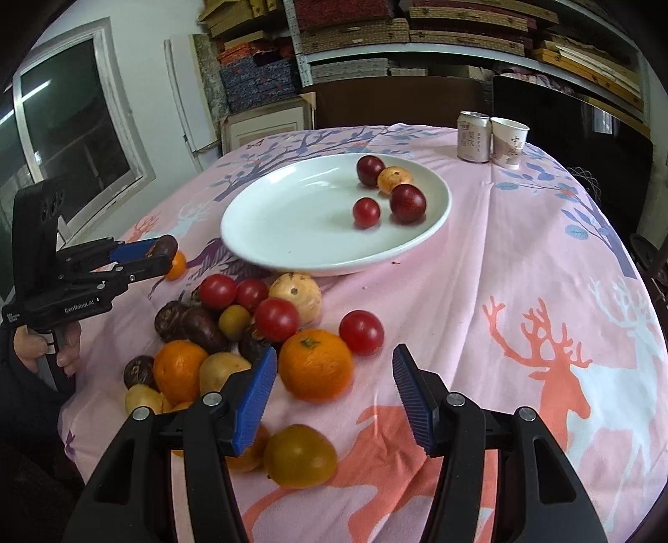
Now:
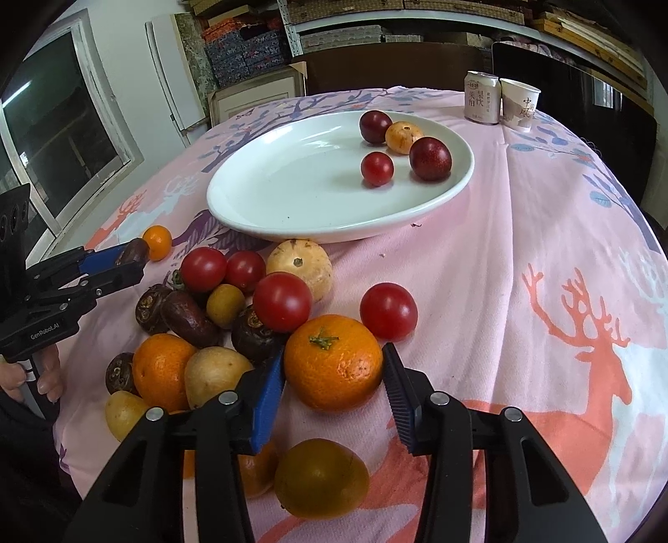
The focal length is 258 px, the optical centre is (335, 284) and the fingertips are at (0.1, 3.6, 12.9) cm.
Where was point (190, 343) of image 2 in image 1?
[204, 349]
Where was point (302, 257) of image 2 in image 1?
[297, 287]
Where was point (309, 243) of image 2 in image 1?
[304, 276]
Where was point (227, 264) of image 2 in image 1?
[237, 288]
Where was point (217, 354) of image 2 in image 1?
[226, 358]
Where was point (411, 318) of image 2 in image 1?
[378, 339]
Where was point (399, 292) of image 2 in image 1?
[370, 317]
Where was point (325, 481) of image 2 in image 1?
[304, 459]
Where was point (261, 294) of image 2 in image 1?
[260, 312]
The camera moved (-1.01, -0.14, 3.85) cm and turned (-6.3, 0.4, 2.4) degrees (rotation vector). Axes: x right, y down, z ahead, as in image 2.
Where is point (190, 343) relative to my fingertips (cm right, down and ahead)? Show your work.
Same point in image 1: (204, 349)
Lens distortion: too large to triangulate
Depth by eye: about 13.1 cm
Right of the camera: about -8.5 cm
Down from the camera: about 3.4 cm
Offset = (right, down, depth) - fingertips = (-8.5, 3.4, 13.1) - (0.1, 3.6, 12.9) = (-8.6, -0.2, 0.2) cm
Between the fingers? no
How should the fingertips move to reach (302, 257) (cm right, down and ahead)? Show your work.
Same point in image 1: (297, 287)
Lens distortion: small
With the camera's turn undone = (297, 287) rotated by (6.3, -0.4, -2.4) degrees = (295, 260)
Shift in x = 295 - 302 = -7 px, too small to triangulate
Depth by eye: about 14.7 cm
Right of the camera = (x - centre x) * depth / focal length = (302 - 335) * 14.7 / 258 = -1.9 cm
Down from the camera = (y - centre y) * depth / focal length = (257 - 284) * 14.7 / 258 = -1.5 cm
Offset = (right, down, depth) - fingertips = (-1.9, -1.5, 14.7) - (0.1, 3.6, 12.9) = (-2.0, -5.1, 1.8) cm
Between the fingers? no
